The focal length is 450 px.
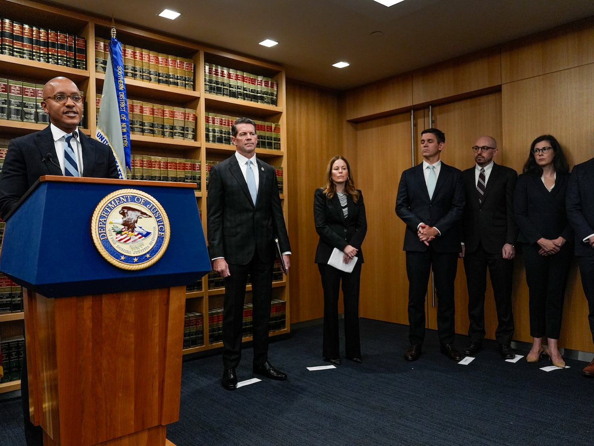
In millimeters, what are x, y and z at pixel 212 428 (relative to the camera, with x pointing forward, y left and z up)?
(2315, 434, -1050)

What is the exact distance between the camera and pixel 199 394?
9.31 ft

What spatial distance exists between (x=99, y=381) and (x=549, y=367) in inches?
125

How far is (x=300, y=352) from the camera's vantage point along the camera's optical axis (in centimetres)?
384

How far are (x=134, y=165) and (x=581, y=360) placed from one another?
3805mm

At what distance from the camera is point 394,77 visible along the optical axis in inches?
195

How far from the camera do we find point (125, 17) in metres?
3.43

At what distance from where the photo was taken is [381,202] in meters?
5.23

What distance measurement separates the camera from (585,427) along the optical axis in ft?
7.52

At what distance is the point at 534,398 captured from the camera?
2.72 m

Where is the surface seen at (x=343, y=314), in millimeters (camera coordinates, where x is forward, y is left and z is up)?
(5402, -550, -1081)

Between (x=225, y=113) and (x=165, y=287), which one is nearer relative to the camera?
(x=165, y=287)

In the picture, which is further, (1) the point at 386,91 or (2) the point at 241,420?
(1) the point at 386,91

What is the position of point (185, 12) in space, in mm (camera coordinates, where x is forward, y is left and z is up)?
(3374, 832, 1567)

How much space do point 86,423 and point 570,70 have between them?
4074 millimetres

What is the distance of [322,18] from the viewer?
3.52 m

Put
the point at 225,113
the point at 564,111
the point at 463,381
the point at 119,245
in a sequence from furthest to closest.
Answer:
the point at 225,113 > the point at 564,111 > the point at 463,381 > the point at 119,245

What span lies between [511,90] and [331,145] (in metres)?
2.01

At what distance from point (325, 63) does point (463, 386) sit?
10.4ft

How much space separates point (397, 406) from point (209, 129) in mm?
2717

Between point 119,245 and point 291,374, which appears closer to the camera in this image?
point 119,245

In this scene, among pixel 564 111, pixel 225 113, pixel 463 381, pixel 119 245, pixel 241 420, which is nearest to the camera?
pixel 119 245

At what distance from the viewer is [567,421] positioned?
2366 mm
